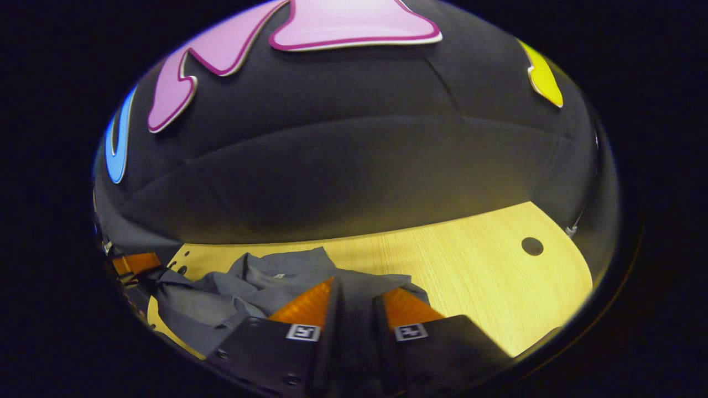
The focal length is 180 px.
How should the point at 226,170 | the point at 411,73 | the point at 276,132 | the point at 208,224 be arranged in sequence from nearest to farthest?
the point at 411,73
the point at 276,132
the point at 226,170
the point at 208,224

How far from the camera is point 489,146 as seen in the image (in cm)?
18.0

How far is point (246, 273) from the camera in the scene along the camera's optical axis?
265mm

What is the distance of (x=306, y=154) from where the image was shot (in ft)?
0.59

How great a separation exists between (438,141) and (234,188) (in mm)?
269

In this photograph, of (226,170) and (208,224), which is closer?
(226,170)

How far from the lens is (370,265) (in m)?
0.28

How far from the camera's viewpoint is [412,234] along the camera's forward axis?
32.4cm

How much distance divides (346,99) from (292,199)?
16.0 centimetres

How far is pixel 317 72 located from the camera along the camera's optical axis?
0.11m

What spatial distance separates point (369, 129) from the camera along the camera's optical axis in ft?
0.53

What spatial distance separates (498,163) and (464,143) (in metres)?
0.09

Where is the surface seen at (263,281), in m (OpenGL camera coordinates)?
(-0.162, -0.155, -0.255)

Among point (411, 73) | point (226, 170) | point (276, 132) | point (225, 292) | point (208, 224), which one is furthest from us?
point (208, 224)

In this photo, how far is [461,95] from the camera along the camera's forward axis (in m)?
0.13

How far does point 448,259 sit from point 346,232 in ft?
0.62

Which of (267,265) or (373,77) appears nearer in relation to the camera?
(373,77)

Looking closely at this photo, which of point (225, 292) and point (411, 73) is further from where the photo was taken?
point (225, 292)

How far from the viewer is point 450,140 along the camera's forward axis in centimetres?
17.5

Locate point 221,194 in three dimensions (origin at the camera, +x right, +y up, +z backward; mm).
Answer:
(-198, 15, -209)

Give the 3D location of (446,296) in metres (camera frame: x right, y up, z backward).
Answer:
(0.130, -0.150, -0.195)

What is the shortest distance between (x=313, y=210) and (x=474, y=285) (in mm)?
280

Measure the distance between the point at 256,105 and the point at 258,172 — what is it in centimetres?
9.2
